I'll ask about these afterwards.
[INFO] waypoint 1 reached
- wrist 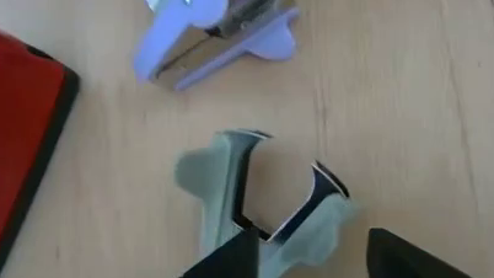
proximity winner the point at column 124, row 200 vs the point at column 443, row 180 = point at column 443, row 180
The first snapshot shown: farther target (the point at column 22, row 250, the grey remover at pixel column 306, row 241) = point at column 22, row 250
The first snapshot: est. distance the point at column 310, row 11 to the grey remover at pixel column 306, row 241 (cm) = 8.4
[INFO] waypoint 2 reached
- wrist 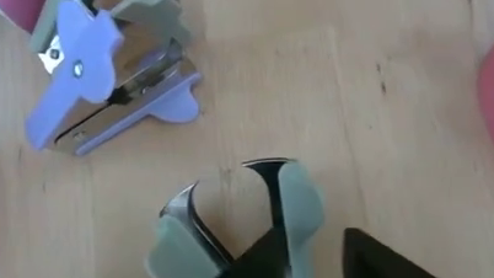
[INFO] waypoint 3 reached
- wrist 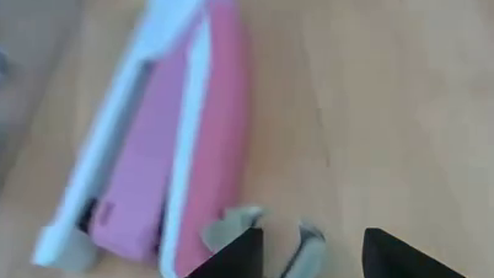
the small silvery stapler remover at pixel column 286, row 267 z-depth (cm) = 17.0
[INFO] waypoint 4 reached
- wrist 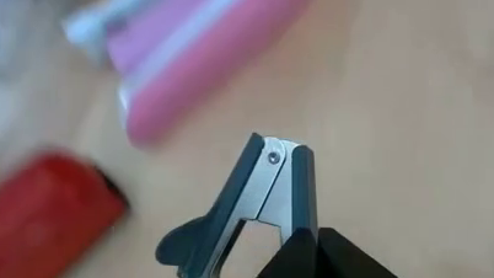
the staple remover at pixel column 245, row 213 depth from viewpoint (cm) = 12.1
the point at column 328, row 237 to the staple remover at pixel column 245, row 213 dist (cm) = 3.3
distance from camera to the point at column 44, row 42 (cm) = 28.8
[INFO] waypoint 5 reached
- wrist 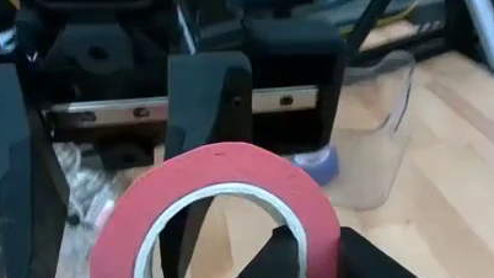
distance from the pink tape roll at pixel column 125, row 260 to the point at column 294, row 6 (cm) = 101.8
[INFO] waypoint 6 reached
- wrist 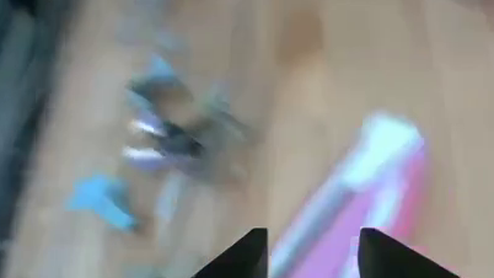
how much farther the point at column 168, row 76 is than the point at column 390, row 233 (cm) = 12.7
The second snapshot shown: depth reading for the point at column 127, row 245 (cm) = 14.2
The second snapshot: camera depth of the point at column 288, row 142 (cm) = 14.4
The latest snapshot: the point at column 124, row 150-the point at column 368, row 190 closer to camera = point at column 368, row 190
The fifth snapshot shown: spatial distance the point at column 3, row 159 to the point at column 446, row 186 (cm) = 41.4
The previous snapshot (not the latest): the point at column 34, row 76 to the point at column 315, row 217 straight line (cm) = 11.7
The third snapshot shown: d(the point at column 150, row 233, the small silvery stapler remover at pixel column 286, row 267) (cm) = 6.0
